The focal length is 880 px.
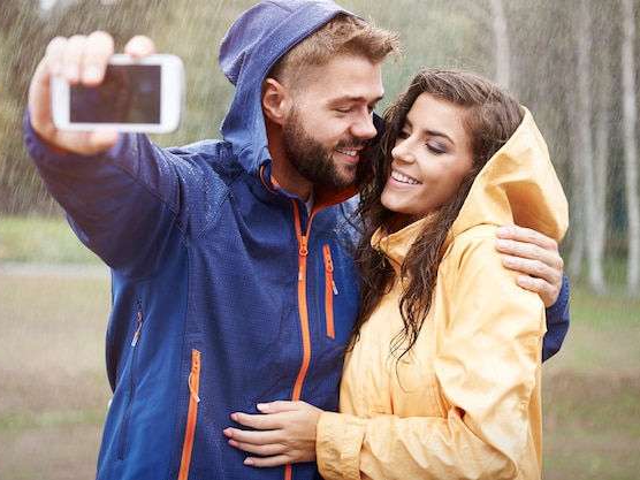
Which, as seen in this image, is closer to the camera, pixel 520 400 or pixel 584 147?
pixel 520 400

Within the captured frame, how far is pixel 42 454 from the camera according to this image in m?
7.14

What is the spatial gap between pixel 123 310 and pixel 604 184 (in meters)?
14.9

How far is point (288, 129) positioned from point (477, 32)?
465 inches

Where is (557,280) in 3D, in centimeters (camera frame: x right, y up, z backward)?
(65, -11, -241)

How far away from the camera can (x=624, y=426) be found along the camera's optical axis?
8.23 meters

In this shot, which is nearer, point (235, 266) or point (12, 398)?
point (235, 266)

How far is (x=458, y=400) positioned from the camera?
213 centimetres

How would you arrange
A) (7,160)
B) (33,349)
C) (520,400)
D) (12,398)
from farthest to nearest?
1. (7,160)
2. (33,349)
3. (12,398)
4. (520,400)

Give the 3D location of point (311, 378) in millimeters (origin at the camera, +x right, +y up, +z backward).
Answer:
(-23, -376, -2393)

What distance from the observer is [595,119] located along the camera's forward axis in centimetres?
1576

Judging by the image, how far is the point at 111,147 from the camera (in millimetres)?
1772

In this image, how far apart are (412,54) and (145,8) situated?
3.96m

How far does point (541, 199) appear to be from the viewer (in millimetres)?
2361

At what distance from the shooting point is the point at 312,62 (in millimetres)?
2606

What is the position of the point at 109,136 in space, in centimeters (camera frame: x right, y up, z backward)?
(-38, 19, -157)

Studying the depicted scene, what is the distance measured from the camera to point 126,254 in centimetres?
214

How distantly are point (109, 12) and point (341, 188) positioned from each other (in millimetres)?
10968

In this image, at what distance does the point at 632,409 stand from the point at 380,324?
722 cm

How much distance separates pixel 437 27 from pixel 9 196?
1050 centimetres

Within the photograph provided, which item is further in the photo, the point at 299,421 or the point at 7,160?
the point at 7,160

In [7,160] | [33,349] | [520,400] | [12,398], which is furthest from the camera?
[7,160]

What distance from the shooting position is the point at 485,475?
7.13 feet
